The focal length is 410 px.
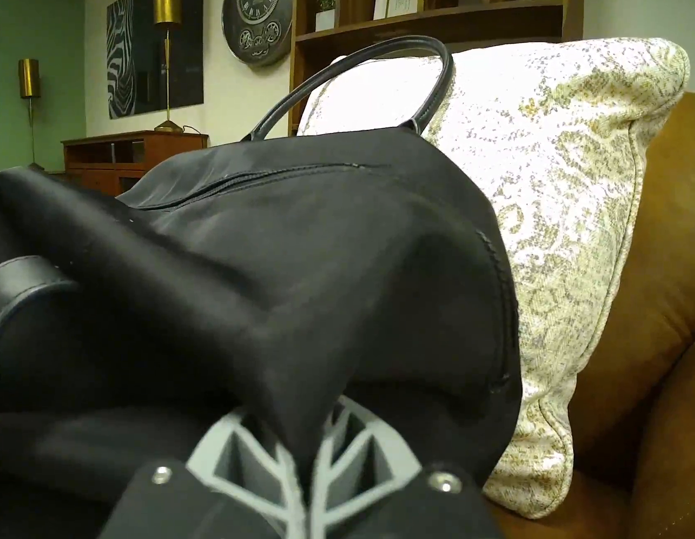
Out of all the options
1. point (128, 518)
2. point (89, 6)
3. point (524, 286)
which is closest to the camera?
point (128, 518)

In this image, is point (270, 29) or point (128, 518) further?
point (270, 29)

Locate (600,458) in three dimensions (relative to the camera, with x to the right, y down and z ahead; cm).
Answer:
(27.9, 20.3, 41.4)

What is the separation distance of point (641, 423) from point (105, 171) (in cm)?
342.0

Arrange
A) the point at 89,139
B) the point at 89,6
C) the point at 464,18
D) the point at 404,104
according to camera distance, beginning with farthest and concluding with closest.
the point at 89,6 > the point at 89,139 > the point at 464,18 > the point at 404,104

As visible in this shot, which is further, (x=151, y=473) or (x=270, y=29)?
(x=270, y=29)

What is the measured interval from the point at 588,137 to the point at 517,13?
1223 mm

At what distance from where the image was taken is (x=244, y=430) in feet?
0.288

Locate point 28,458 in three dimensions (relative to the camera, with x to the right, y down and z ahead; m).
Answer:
(-0.092, 0.055, 0.096)

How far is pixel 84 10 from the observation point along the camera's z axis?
3348 mm

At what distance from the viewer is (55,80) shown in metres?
3.317

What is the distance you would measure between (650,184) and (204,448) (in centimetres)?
54.2

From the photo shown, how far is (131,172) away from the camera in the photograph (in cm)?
264.0

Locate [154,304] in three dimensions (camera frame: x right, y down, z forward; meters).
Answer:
(-0.051, 0.009, 0.100)

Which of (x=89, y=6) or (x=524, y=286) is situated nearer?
(x=524, y=286)

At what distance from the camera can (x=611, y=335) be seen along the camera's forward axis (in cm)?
42.1

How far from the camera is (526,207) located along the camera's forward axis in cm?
28.9

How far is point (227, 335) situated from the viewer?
0.307 ft

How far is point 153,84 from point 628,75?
327.5 centimetres

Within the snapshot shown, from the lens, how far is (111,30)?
308.1 centimetres

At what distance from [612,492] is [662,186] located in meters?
0.333

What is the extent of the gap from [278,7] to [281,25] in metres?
0.099

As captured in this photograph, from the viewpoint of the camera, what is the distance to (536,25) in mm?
1297
